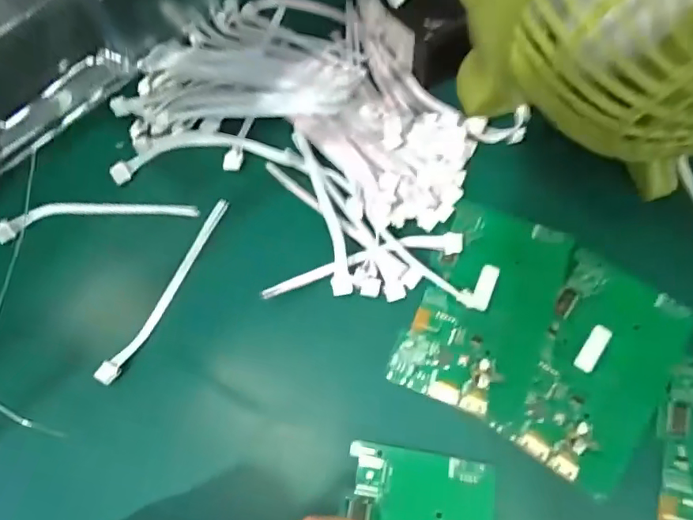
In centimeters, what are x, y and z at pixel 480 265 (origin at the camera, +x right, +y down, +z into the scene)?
(8.7, 0.4, 34.5)

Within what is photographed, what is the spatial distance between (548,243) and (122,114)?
31.1 cm

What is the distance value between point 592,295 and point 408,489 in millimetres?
164

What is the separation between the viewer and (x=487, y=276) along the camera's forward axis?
340 mm

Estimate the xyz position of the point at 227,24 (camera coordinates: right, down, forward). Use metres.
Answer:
(-0.094, -0.188, 0.429)

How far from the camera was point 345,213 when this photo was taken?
0.348 meters

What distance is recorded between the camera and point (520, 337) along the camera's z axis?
1.071ft

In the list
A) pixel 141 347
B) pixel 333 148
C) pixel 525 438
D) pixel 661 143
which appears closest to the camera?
pixel 661 143

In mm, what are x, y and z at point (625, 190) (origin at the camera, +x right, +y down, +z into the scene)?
(190, -48, 362)

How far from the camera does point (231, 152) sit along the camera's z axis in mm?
374

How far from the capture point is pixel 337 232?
33.6 cm

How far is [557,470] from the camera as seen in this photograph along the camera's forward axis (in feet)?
0.953

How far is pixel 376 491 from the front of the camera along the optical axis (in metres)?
0.297

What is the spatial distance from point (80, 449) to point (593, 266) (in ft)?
1.075

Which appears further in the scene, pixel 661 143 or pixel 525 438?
pixel 525 438

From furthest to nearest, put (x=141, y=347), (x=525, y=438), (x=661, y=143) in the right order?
(x=141, y=347), (x=525, y=438), (x=661, y=143)

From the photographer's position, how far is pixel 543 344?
0.325m

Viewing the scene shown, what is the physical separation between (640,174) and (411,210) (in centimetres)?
15.5

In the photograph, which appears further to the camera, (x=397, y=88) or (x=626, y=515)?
(x=397, y=88)

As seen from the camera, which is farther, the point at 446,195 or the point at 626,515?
the point at 446,195

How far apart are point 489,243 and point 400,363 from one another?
0.329 ft

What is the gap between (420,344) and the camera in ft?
1.075

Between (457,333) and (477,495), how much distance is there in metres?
0.091
